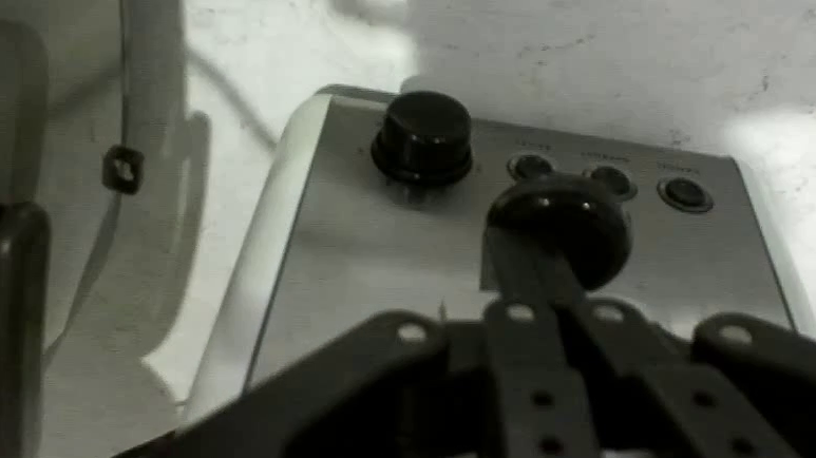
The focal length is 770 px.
**Question:** Jaw opening for the dial at <424, 134> (inches)?
**Answer:** 1 inch

**Question:** distance camera the dial at <424, 134>
Answer in inches.
**Answer:** 8 inches

